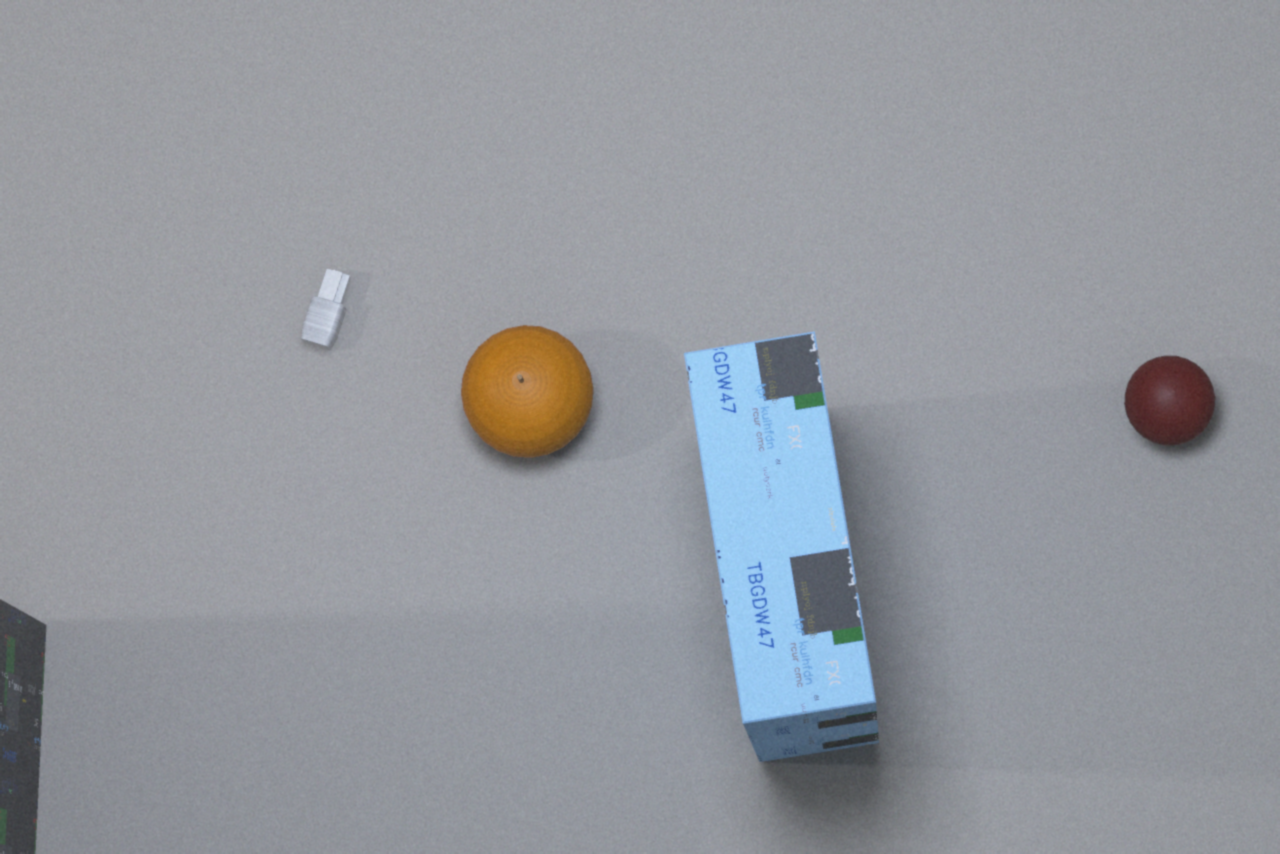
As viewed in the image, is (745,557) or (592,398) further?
(592,398)

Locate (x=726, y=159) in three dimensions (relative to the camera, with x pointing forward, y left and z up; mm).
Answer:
(1964, -42, 130)

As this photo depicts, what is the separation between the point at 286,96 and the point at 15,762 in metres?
0.355

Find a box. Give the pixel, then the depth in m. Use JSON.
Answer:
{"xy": [782, 547], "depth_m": 1.732}

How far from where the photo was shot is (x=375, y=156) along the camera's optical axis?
1.976m

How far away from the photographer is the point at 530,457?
1.920 m

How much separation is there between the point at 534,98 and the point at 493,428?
179 millimetres

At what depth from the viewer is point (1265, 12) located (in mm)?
1959

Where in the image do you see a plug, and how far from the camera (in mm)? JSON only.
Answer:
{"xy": [326, 311], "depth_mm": 1950}

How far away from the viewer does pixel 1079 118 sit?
195.6 cm

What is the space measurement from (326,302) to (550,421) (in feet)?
0.443

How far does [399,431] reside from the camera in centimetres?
195.3

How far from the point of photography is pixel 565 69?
6.487ft

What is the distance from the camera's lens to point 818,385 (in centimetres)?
174.3

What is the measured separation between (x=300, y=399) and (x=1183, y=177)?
44.1 centimetres

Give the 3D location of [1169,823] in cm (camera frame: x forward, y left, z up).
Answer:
(189.7, -24.9, -18.7)

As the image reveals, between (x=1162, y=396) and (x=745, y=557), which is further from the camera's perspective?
(x=1162, y=396)

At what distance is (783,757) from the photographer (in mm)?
1910
